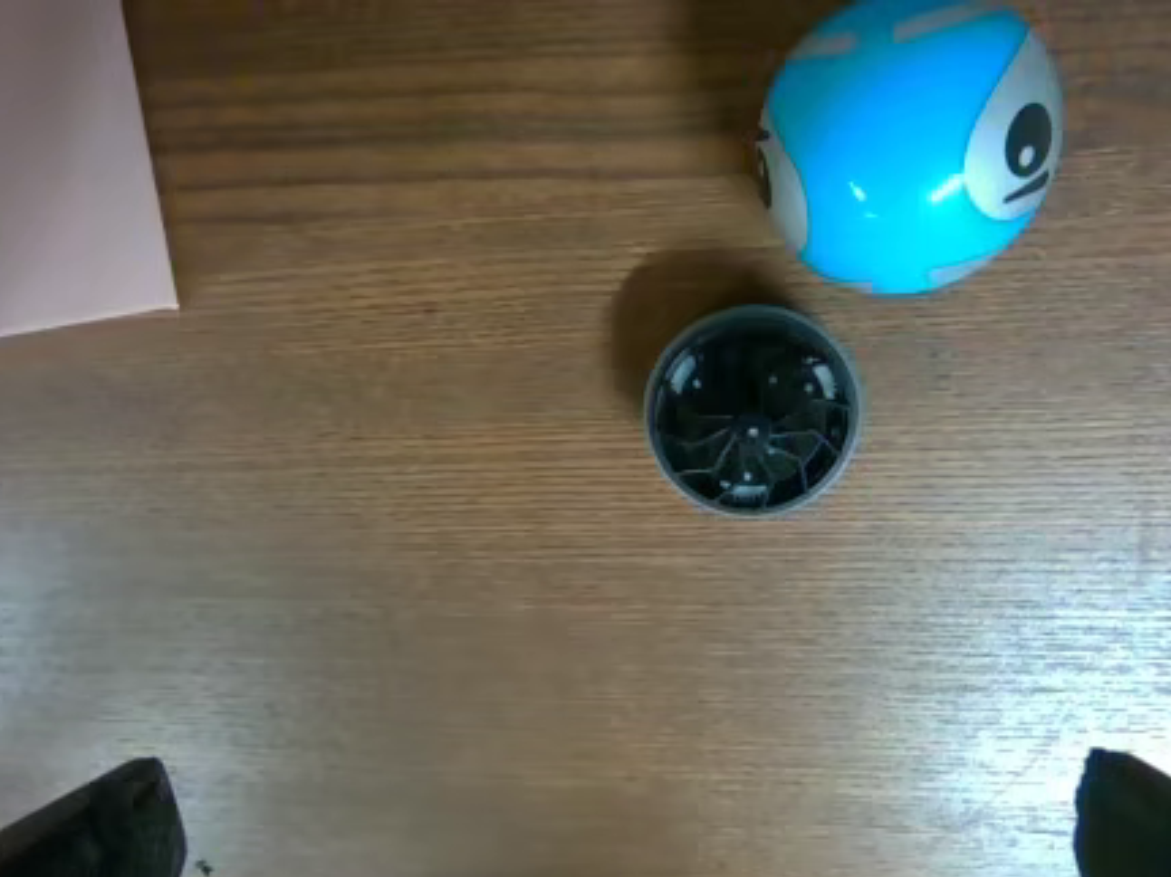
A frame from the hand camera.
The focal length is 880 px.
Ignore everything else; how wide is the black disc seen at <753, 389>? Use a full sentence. The breadth of the black disc seen at <753, 389> is about 50 millimetres.
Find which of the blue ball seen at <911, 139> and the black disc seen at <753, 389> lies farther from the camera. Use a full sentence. Ranking the blue ball seen at <911, 139> and the black disc seen at <753, 389> by depth, the farther comes out as the black disc.
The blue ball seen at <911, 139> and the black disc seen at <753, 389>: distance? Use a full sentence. From the blue ball seen at <911, 139> to the black disc seen at <753, 389> it is 66 millimetres.
